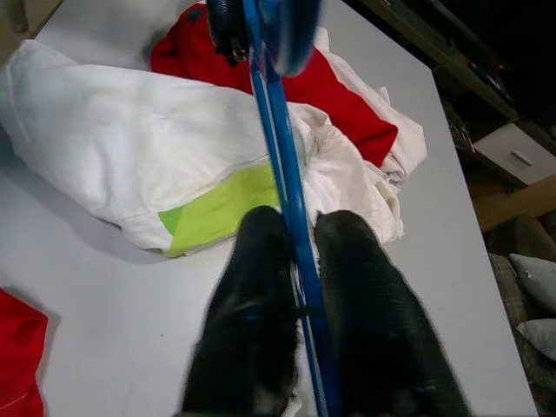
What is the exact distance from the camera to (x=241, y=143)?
34.0 centimetres

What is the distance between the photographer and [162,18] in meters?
0.41

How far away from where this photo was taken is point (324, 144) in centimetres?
36.2

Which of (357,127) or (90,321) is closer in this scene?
(90,321)

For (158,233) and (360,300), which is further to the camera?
(158,233)

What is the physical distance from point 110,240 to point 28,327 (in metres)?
0.08

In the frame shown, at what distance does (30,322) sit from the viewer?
21.5 centimetres

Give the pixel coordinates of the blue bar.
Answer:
(281,175)

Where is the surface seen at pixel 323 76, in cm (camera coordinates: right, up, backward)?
(5.8, 15.6, -43.7)

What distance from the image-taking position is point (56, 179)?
24.6cm

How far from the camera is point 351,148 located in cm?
36.9

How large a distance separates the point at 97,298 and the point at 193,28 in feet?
0.84

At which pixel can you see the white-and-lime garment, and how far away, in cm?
(164,164), 28.5 cm

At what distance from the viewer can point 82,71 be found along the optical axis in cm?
25.6

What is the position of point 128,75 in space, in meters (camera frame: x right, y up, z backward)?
(-0.114, 0.100, -0.276)

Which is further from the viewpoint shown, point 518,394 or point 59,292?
point 518,394

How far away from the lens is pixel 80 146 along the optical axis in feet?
0.82

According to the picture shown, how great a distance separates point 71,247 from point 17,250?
3.0 cm

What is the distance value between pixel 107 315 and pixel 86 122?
13.7 cm
